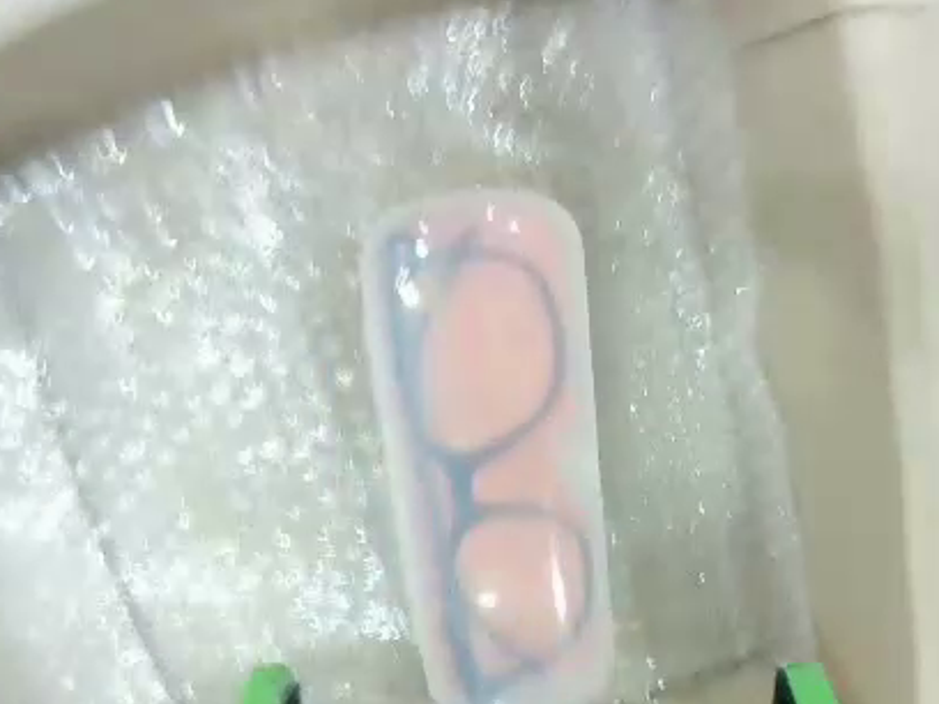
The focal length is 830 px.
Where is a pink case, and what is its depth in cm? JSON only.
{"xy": [491, 486], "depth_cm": 23.5}
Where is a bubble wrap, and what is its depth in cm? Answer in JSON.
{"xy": [90, 438], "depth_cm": 22.1}
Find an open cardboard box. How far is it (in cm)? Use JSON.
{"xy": [914, 369], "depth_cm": 18.3}
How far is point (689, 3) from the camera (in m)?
0.201
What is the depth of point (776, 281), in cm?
21.8
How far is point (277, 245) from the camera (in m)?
0.216
